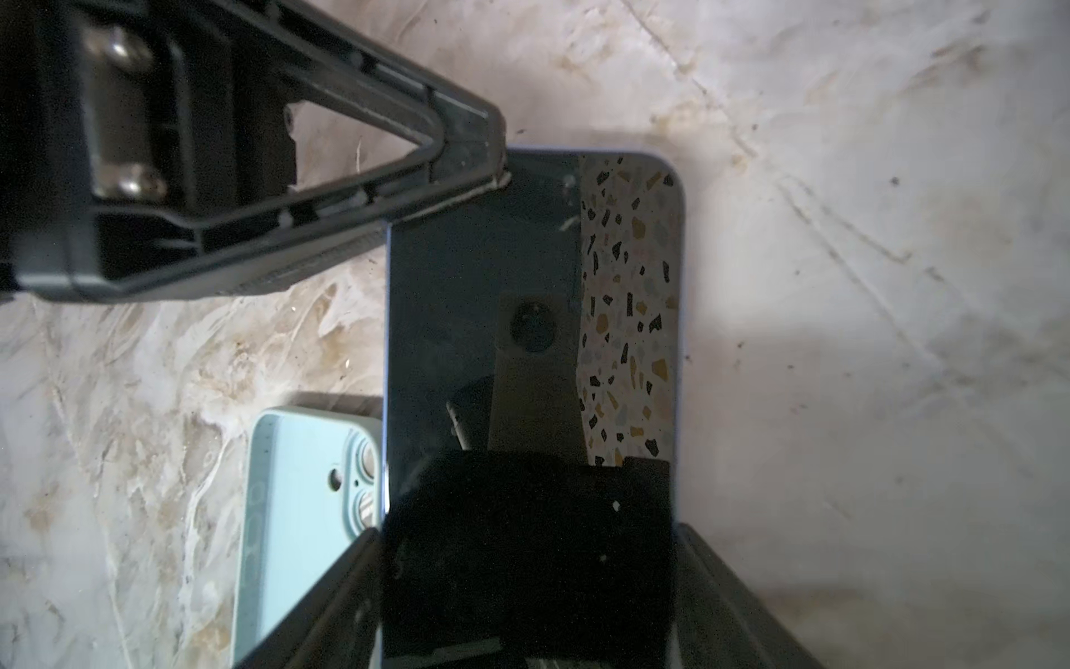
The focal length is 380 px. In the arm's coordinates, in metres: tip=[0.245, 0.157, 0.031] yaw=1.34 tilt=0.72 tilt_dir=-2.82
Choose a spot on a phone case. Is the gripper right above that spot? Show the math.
Phone case: pixel (301, 522)
Where the gripper would land: (523, 546)
Offset right in the picture ≈ -0.107 m
Offset up in the picture ≈ -0.014 m (as if seen from straight overhead; perspective puts the point's pixel above the landing spot)
Picture right, in the arm's axes = (cos(yaw), sin(yaw)) = (cos(1.34), sin(1.34)) = (0.229, 0.973)
Picture up, in the arm's axes = (-sin(yaw), cos(yaw)) = (-0.973, 0.229)
Move = offset right × picture right + offset up × picture up = -0.107 × (0.229, 0.973) + (-0.014) × (-0.973, 0.229) = (-0.011, -0.107) m
Target = tip + move = (0.245, 0.157) + (-0.011, -0.107) = (0.234, 0.050) m
Distance to move = √((-0.011)² + (-0.107)²) = 0.108 m
Lined up (within 0.02 m)? 0.108 ≥ 0.02, so no
